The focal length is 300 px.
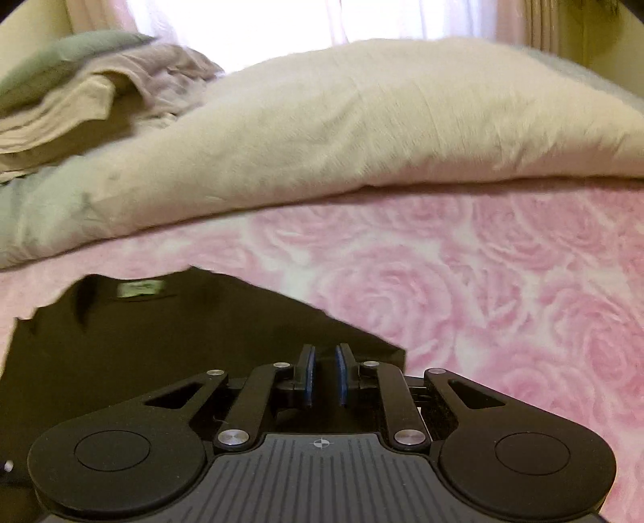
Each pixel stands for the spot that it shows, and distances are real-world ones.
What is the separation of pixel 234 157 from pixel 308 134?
7.5 centimetres

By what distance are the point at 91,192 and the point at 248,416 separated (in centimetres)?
38.9

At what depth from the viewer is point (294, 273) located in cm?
23.4

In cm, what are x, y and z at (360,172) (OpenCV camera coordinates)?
(3.8, -9.4, 25.3)

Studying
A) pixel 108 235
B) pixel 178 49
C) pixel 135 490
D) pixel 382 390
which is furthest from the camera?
pixel 178 49

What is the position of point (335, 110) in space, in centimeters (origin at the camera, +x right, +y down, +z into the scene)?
(1.7, -16.0, 25.3)

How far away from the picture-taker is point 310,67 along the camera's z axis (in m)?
0.367

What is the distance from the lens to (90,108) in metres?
0.323

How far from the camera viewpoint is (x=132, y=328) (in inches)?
8.99

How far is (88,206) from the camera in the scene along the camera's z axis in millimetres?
298

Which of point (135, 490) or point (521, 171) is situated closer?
point (135, 490)

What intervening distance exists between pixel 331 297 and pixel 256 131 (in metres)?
0.178

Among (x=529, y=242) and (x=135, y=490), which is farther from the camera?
(x=529, y=242)

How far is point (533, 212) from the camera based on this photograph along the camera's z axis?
23.3cm

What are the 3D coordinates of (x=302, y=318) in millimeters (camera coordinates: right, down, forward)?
(-10, 28, 200)

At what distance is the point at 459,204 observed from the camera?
0.835ft

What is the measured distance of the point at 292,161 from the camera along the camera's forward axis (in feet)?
0.847

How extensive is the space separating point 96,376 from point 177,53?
28.28 inches

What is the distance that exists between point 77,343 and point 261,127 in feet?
0.950

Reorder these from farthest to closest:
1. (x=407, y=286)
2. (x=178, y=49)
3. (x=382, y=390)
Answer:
(x=178, y=49) > (x=407, y=286) > (x=382, y=390)

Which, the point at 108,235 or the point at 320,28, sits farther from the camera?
the point at 320,28

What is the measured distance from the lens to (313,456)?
0.052 m

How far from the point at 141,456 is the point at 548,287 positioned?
25.8cm
